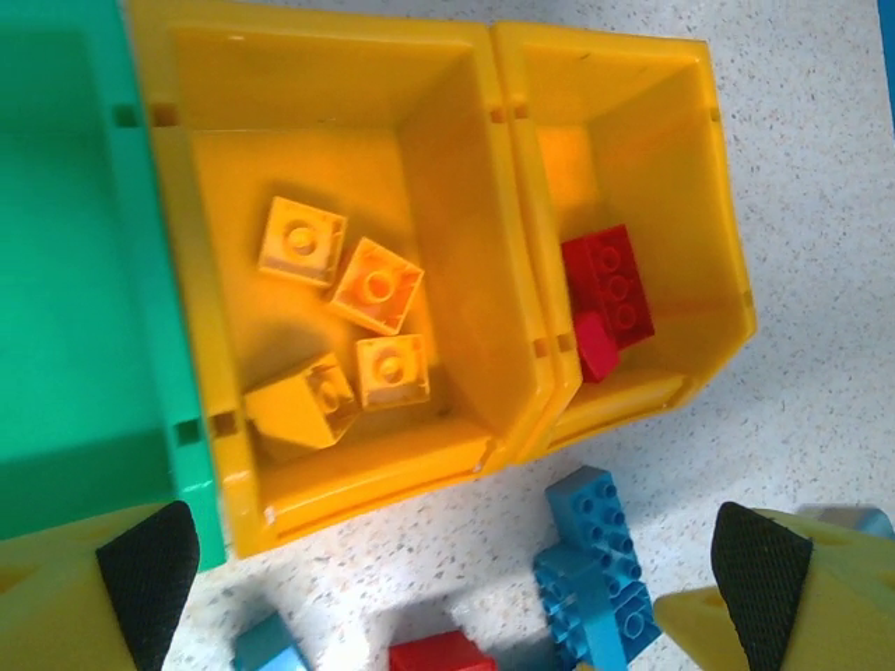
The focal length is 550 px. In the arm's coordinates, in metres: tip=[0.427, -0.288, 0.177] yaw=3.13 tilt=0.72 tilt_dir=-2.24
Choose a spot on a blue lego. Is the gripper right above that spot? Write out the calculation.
Blue lego: pixel (266, 649)
Going straight down, the gripper lands at: (293, 444)
Gap right in the image ~ -0.007 m
Gap up in the image ~ -0.080 m
Image right, in the arm's axes = (cos(yaw), sin(yaw)) = (cos(3.13), sin(3.13)) = (-1.000, 0.012)
Image up, in the arm's axes = (-sin(yaw), cos(yaw)) = (-0.012, -1.000)
Move = gap right * image right + gap up * image up = -0.007 * (-1.000, 0.012) + (-0.080) * (-0.012, -1.000) = (0.008, 0.080) m
New position = tip + move = (0.427, -0.288) + (0.008, 0.080) = (0.435, -0.208) m
Length of the move = sqrt(0.008**2 + 0.080**2) = 0.080 m
Lined up (within 0.02 m)? 0.080 >= 0.02, so no
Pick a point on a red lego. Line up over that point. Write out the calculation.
Red lego: pixel (449, 650)
Going straight down, the gripper lands at: (293, 444)
Gap right in the image ~ 0.075 m
Gap up in the image ~ -0.101 m
Image right, in the arm's axes = (cos(yaw), sin(yaw)) = (cos(3.13), sin(3.13)) = (-1.000, 0.012)
Image up, in the arm's axes = (-sin(yaw), cos(yaw)) = (-0.012, -1.000)
Move = gap right * image right + gap up * image up = 0.075 * (-1.000, 0.012) + (-0.101) * (-0.012, -1.000) = (-0.074, 0.102) m
New position = tip + move = (0.427, -0.288) + (-0.074, 0.102) = (0.353, -0.186) m
Length of the move = sqrt((-0.074)**2 + 0.102**2) = 0.126 m
Already lined up (within 0.02 m)? 0.126 >= 0.02, so no
